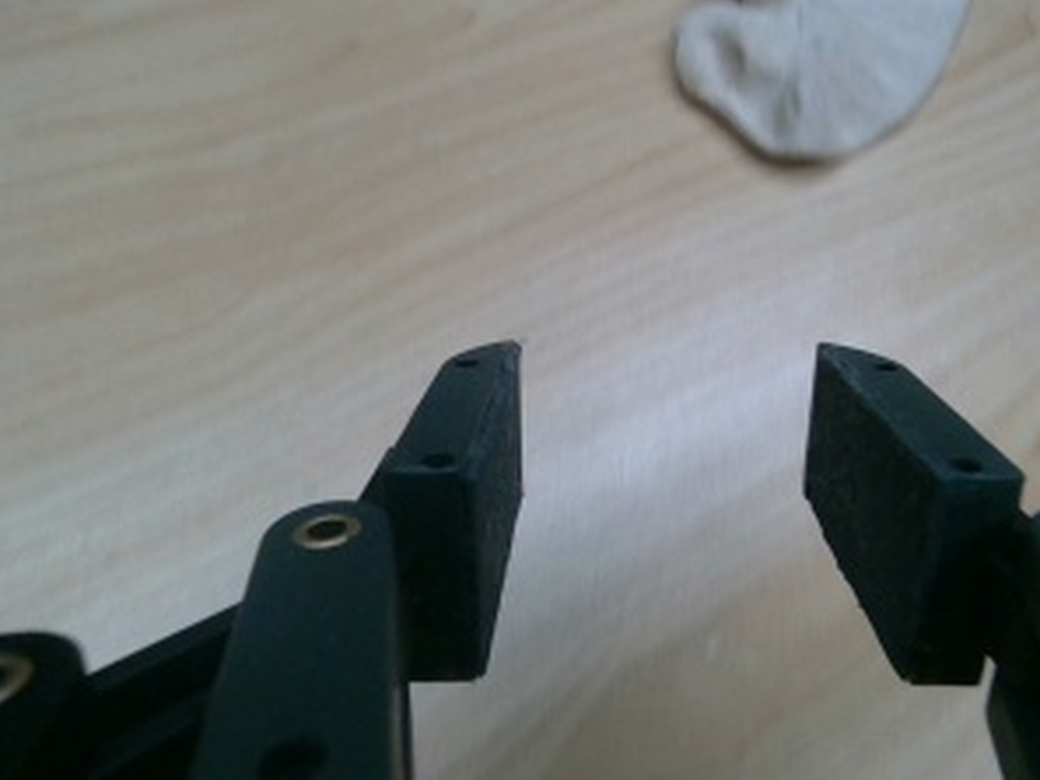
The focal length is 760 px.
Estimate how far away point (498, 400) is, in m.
0.09
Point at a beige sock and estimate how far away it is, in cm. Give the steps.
Location: (814, 54)
Endpoints: (677, 50), (950, 50)
Apparent span = 950 - 677 = 273 px
Physical span ≈ 9.9 cm
Distance = focal length × physical span / apparent span = 760 × 9.9 / 273 = 27.6 cm
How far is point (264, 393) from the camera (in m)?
0.18
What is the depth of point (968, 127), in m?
0.24
